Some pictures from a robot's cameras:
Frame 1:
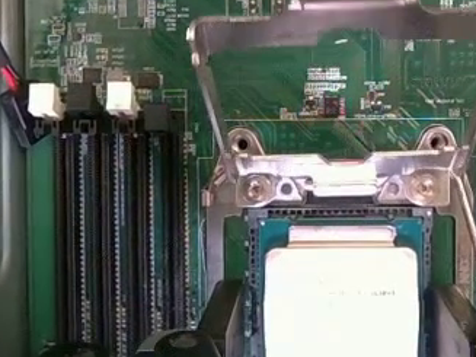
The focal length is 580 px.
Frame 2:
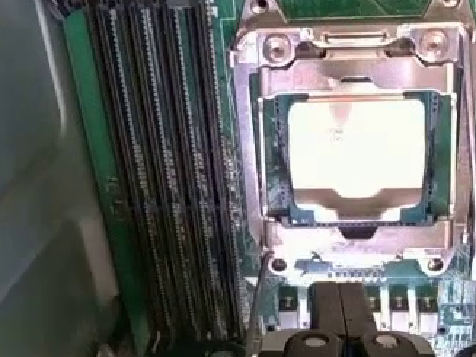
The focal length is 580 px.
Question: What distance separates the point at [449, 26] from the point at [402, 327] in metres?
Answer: That's roughly 0.114 meters.

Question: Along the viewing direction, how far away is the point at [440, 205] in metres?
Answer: Maybe 0.186 meters.

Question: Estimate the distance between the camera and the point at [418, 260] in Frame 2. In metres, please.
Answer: Looks like 0.202 meters.

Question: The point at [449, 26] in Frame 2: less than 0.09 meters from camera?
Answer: No

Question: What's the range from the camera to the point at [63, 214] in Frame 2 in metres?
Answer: 0.192 meters or so.

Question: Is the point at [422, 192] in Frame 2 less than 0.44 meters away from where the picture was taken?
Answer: Yes

